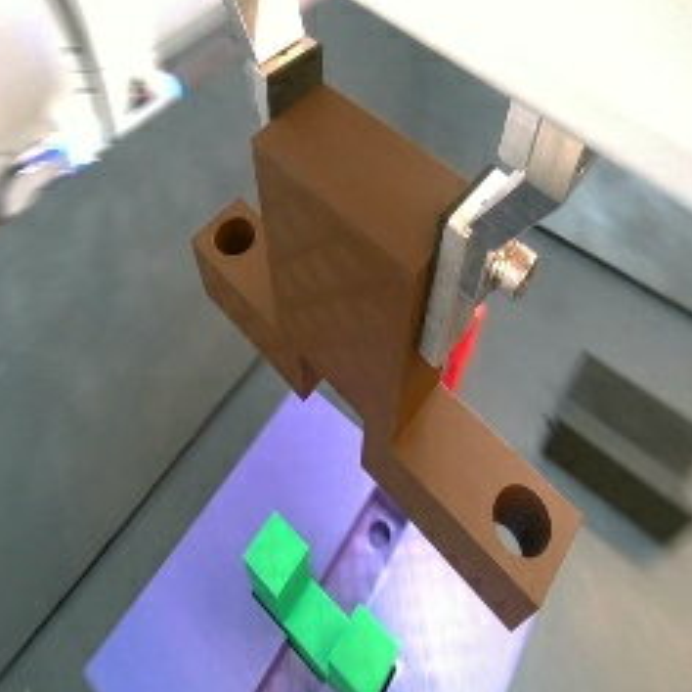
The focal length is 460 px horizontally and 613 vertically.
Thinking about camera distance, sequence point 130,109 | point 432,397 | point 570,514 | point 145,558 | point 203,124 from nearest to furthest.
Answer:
1. point 570,514
2. point 432,397
3. point 145,558
4. point 203,124
5. point 130,109

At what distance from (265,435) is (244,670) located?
13.7 centimetres

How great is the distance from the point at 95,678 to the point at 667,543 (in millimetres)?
465

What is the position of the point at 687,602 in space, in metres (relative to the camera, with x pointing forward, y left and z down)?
(0.386, -0.283, 0.160)

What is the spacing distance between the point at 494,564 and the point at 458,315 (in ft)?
0.245

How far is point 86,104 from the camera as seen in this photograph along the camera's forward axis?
0.550 m

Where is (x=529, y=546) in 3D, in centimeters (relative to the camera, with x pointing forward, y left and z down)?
(18.5, -7.3, 6.0)

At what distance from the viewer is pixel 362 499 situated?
1.201ft

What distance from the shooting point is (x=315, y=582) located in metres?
0.335

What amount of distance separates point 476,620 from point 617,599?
0.147 metres

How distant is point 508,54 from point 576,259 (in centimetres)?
57.7

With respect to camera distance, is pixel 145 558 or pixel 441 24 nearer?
pixel 441 24

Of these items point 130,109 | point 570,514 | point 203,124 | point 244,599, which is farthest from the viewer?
point 130,109

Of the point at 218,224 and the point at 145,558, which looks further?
the point at 145,558

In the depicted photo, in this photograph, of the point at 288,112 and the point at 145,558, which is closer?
the point at 288,112

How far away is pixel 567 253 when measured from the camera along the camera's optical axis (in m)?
0.585

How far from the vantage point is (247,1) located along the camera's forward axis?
13.4cm

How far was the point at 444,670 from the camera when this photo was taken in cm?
31.0

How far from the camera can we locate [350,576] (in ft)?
1.172

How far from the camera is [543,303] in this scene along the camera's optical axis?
545 mm

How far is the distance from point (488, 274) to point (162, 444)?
0.380 m

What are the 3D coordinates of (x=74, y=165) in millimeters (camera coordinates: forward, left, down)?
(558, 338, -169)

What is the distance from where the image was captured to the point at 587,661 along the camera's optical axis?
36.3 cm
